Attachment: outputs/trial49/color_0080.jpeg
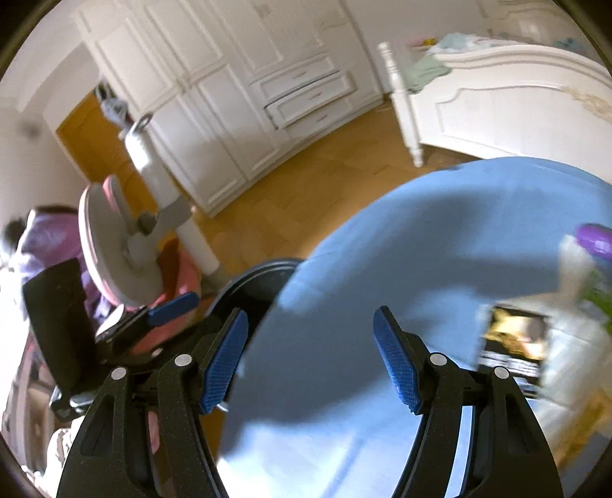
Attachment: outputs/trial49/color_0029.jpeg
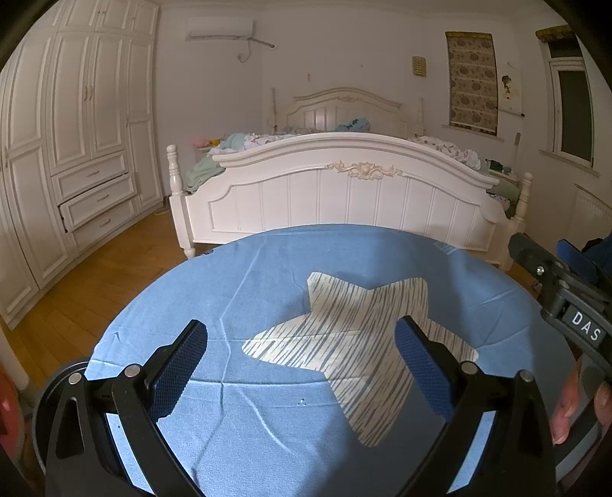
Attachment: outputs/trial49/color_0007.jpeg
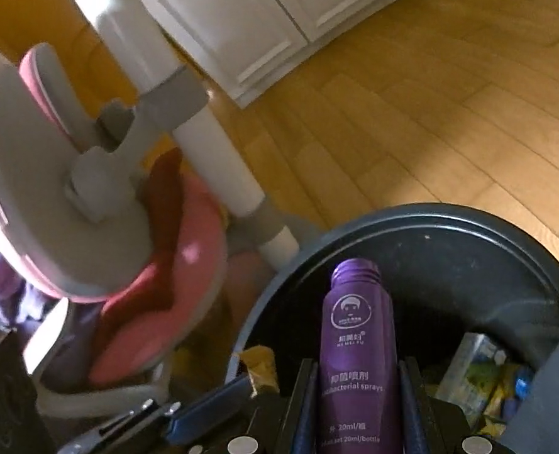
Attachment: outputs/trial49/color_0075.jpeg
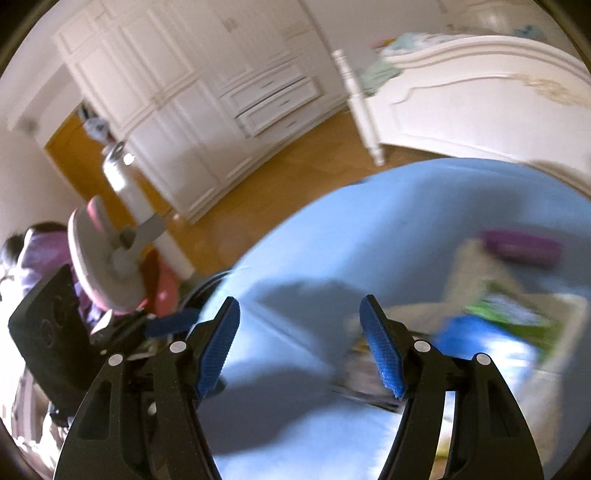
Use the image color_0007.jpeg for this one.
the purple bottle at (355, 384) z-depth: 10.2 centimetres
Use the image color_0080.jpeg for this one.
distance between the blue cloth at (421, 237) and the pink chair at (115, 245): 67.2 centimetres
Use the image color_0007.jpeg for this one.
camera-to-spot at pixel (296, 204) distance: 114.4 centimetres
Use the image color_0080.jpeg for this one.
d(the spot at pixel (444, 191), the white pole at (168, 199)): 69.7 centimetres
